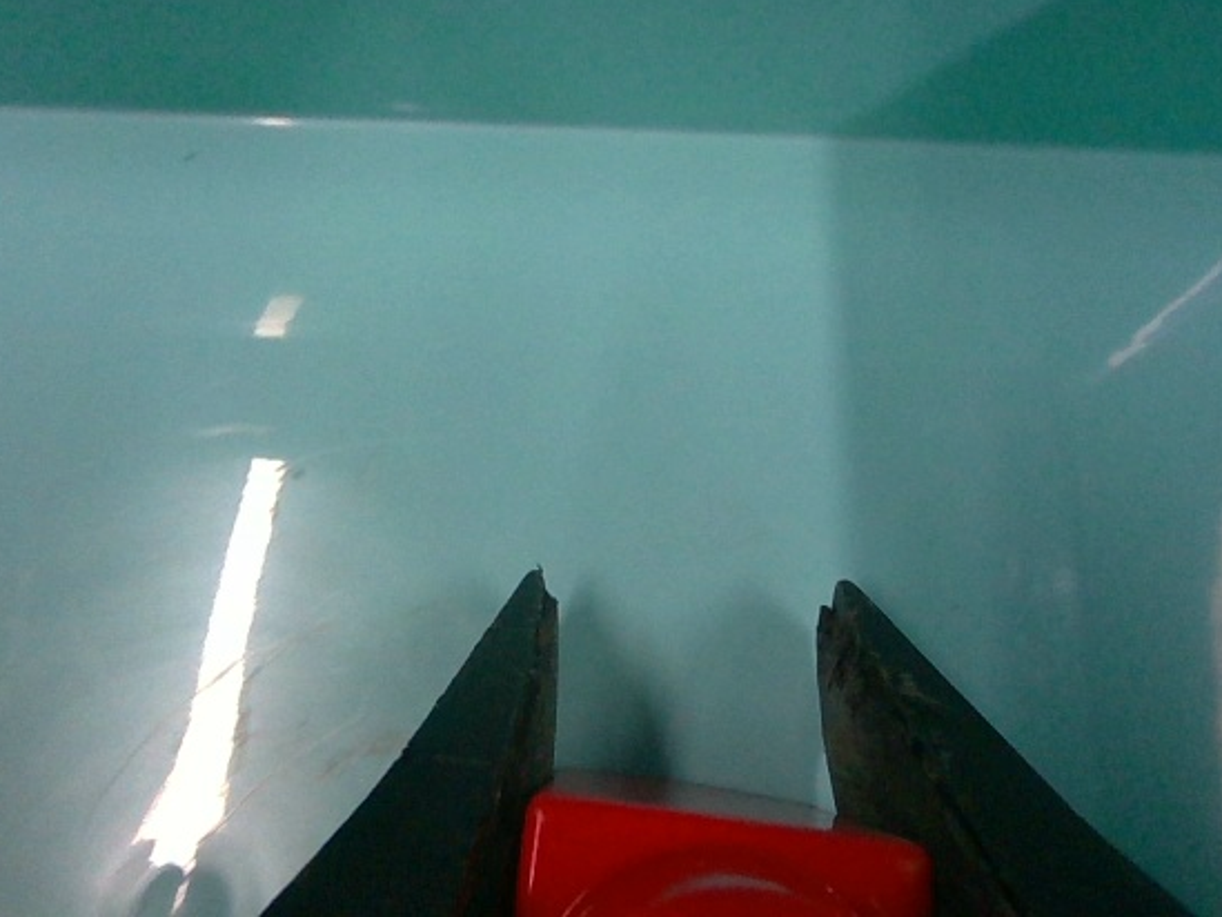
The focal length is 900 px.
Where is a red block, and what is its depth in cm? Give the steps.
Location: (722, 862)
Opposite edges: (524, 844), (913, 844)
Apparent size = 913 − 524 = 389 px
Real size ≈ 3.1 cm
Depth = focal length × real size / apparent size = 900 × 3.1 / 389 = 7.2 cm
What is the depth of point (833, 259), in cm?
12.9
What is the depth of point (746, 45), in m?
0.118
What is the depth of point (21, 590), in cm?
11.5
